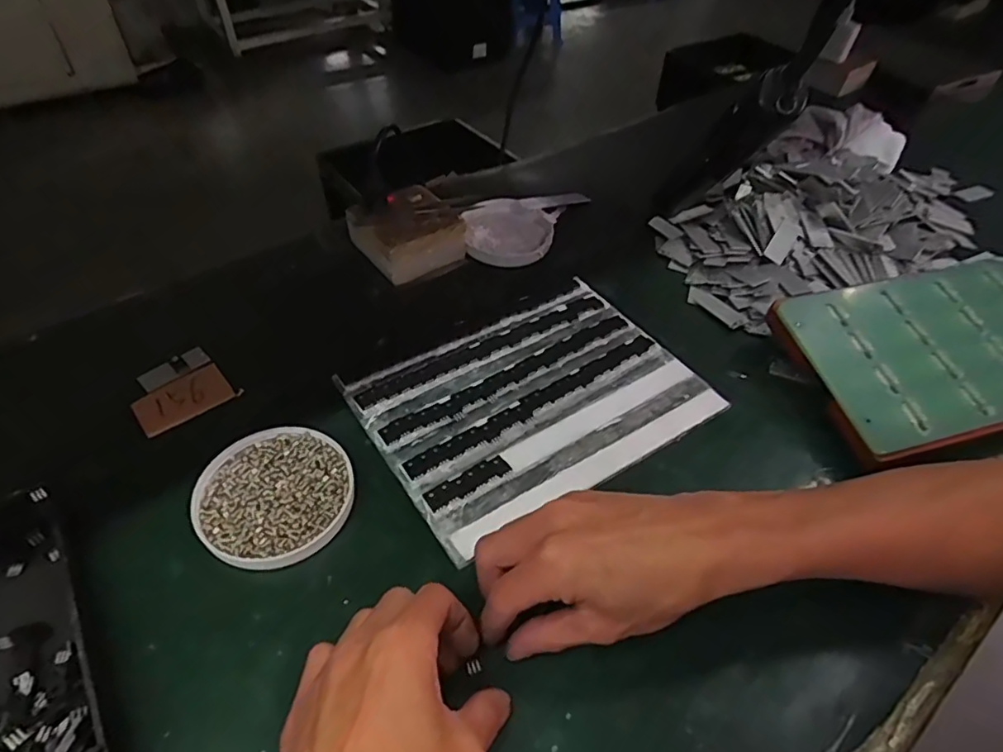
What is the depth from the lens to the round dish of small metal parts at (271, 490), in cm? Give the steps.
Edge pixels: (191, 497), (354, 497)
Real size across the view ~ 10.8 cm
Size in pixels = 354 - 191 = 163 px
Focal length ~ 570 px
Distance from the camera = focal length * real size / size in pixels = 570 * 10.8 / 163 = 37.8 cm
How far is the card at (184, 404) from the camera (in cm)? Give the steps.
Edge pixels: (137, 422), (225, 378)
Real size across the view ~ 7.6 cm
Size in pixels = sqrt((225 - 137)**2 + (422 - 378)**2) = 98 px
Distance from the camera = focal length * real size / size in pixels = 570 * 7.6 / 98 = 44.2 cm
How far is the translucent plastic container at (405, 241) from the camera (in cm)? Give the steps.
Edge pixels: (360, 251), (460, 217)
Real size across the view ~ 10.5 cm
Size in pixels = sqrt((460 - 360)**2 + (251 - 217)**2) = 106 px
Distance from the camera = focal length * real size / size in pixels = 570 * 10.5 / 106 = 56.5 cm
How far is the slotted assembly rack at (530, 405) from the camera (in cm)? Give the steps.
Edge pixels: (398, 479), (644, 329)
Real size across the view ~ 22.4 cm
Size in pixels = sqrt((644 - 398)**2 + (479 - 329)**2) = 288 px
Distance from the camera = focal length * real size / size in pixels = 570 * 22.4 / 288 = 44.3 cm
